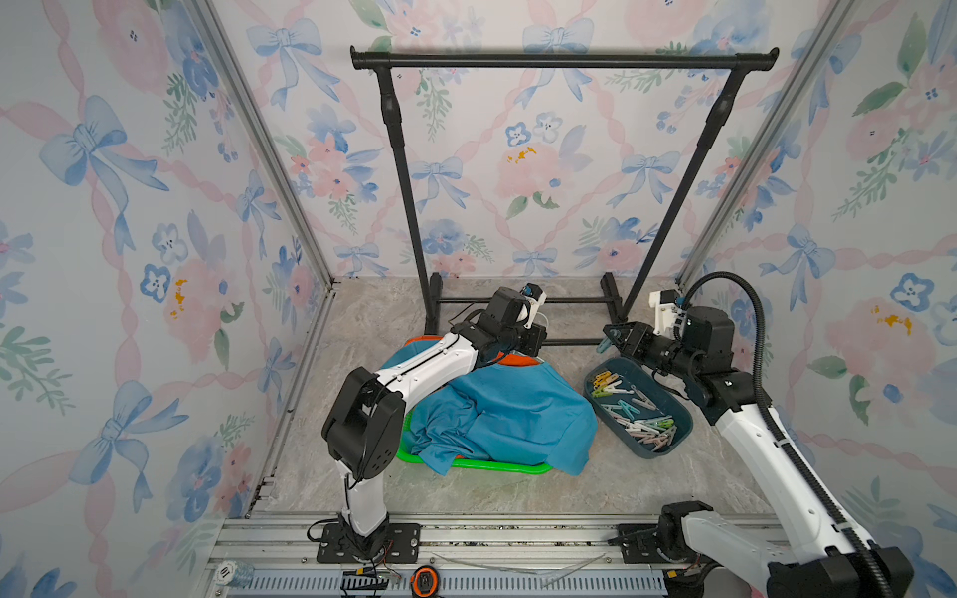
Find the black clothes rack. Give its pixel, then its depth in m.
(616, 314), 1.108 m
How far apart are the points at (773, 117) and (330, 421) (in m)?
1.112
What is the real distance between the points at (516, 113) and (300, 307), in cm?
80.8
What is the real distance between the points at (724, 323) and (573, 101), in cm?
61.1
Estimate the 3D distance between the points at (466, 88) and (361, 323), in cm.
68.9
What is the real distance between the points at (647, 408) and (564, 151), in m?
0.687
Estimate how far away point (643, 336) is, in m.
0.656
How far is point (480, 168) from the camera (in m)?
0.978
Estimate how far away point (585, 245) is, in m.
1.177
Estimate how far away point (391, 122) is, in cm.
64.7
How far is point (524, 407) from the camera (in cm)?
80.7
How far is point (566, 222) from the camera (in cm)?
111.3
